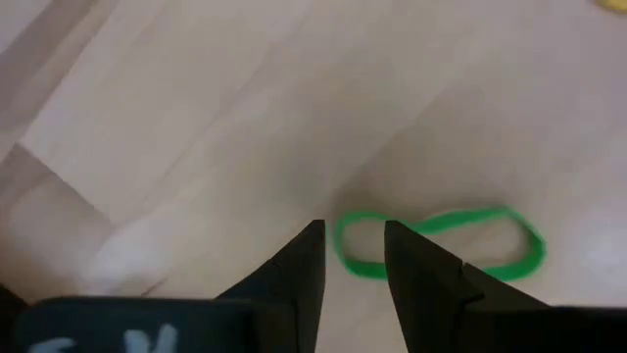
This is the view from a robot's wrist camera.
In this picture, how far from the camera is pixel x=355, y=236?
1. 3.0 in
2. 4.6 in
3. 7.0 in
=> 2
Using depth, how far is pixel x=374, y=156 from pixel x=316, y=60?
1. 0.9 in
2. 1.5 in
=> 2
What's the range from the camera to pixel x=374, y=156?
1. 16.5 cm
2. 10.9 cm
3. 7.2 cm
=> 2
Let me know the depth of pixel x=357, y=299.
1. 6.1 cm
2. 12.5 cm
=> 2
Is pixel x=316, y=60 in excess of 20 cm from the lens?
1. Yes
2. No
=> 2
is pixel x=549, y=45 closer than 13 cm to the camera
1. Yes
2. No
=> 1
